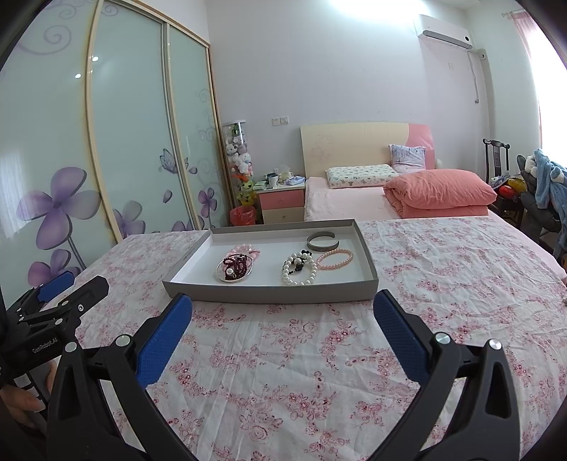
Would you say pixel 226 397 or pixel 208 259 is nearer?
pixel 226 397

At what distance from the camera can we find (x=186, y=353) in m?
0.219

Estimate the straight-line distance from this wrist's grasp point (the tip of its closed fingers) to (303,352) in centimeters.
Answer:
13.0

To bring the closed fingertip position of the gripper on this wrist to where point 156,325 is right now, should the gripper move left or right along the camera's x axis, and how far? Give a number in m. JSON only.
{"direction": "left", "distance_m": 0.055}

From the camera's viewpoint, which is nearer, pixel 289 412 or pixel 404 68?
pixel 289 412

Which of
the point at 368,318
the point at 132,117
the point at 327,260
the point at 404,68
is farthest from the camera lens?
the point at 404,68

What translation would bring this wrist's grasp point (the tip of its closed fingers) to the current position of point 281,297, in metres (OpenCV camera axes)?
(-0.003, 0.052, 0.151)

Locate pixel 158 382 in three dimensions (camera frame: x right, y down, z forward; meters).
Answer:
(-0.143, 0.175, 0.175)

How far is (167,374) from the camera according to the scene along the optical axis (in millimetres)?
188

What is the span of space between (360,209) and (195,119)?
1.617 meters

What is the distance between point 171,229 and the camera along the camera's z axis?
4.671 feet

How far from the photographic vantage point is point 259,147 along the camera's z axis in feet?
7.346

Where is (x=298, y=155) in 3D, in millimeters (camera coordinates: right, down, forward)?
(159, -788, 2228)

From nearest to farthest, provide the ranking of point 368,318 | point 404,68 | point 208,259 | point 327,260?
1. point 368,318
2. point 327,260
3. point 208,259
4. point 404,68

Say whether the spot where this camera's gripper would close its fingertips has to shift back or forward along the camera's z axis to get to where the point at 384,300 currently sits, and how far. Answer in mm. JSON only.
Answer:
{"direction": "back", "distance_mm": 35}

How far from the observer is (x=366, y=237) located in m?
0.427

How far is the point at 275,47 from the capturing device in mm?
1731

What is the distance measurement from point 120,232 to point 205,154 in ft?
4.164

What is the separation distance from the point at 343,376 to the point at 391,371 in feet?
0.162

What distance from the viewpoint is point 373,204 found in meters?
1.402

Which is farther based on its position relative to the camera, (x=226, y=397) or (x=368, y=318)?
(x=368, y=318)

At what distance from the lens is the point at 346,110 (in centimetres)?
195.3

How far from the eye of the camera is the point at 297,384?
177 millimetres

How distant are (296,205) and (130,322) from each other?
1.895 meters

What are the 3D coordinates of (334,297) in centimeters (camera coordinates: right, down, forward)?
(6.6, 8.7, 27.0)

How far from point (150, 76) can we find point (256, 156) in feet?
4.686

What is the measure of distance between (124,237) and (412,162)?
246.4 cm
